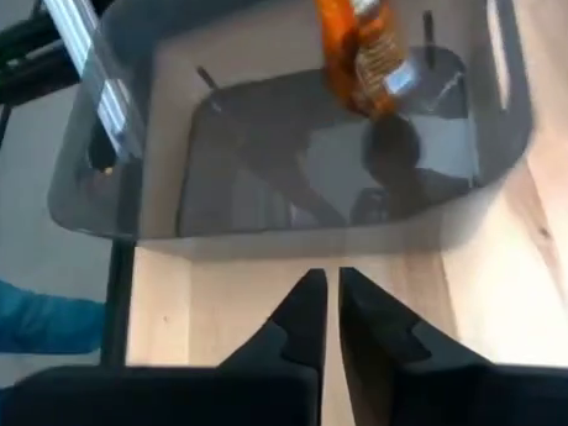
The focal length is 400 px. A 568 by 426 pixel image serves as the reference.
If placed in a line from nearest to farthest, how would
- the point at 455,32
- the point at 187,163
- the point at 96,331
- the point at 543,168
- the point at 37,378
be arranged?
the point at 37,378
the point at 543,168
the point at 455,32
the point at 187,163
the point at 96,331

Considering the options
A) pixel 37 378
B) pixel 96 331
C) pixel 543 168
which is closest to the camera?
pixel 37 378

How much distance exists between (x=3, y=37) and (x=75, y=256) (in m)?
1.22

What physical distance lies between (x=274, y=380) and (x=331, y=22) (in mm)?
143

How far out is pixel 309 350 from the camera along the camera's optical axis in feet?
0.20

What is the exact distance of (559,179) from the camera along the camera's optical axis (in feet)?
0.58

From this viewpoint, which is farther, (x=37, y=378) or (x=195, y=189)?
(x=195, y=189)

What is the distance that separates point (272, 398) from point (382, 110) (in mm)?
160

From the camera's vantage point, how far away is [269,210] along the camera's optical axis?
230mm

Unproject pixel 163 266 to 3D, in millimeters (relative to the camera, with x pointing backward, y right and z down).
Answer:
(-248, -74, 33)

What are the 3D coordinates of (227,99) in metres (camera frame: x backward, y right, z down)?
(-0.275, -0.038, -0.078)

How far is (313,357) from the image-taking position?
2.39 inches

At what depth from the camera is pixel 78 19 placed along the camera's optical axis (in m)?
0.26

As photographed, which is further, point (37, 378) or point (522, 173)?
point (522, 173)

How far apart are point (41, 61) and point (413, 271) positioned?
363 millimetres

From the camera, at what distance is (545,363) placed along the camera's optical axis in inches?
6.36

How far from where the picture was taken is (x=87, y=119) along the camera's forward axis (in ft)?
0.70

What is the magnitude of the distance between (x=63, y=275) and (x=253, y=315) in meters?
1.46

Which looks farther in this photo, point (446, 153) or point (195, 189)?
point (195, 189)

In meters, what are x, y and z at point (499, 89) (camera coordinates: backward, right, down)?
(-0.197, 0.108, -0.062)

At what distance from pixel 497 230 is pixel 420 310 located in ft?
0.17

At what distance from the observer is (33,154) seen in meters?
1.80

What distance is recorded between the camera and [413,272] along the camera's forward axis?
18.9 centimetres
